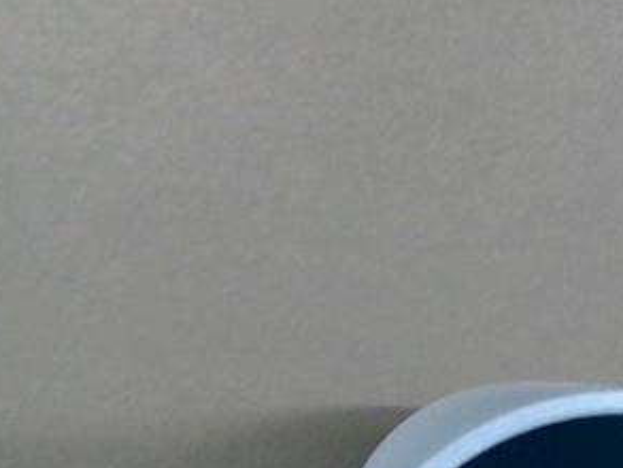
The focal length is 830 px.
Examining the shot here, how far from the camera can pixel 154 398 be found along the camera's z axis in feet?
0.710

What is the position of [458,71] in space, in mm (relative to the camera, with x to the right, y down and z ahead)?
(38, -42, 214)

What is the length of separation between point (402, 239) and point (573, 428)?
2.55 inches

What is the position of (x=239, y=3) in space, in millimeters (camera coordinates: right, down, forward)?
(-18, -58, 216)

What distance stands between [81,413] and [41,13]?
3.99 inches

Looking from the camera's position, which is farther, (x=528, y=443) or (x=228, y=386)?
(x=228, y=386)

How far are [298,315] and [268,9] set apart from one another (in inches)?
3.10

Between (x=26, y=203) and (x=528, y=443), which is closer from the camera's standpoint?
(x=528, y=443)

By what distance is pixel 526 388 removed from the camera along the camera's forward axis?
0.179 metres

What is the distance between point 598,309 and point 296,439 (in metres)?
0.087

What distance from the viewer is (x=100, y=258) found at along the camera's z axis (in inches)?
8.52

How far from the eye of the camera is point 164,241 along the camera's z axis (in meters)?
0.216

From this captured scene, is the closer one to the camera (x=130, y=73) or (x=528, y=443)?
(x=528, y=443)

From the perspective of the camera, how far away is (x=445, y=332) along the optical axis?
0.215 metres

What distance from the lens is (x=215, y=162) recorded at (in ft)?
0.708

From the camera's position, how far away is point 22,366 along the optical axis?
21.7 centimetres

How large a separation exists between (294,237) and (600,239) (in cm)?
8.1

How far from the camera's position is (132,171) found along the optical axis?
0.709 feet

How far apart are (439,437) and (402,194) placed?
89 millimetres

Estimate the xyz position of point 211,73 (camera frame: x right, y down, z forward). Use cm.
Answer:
(-2.5, -4.0, 21.6)

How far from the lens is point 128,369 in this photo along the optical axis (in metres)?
0.216
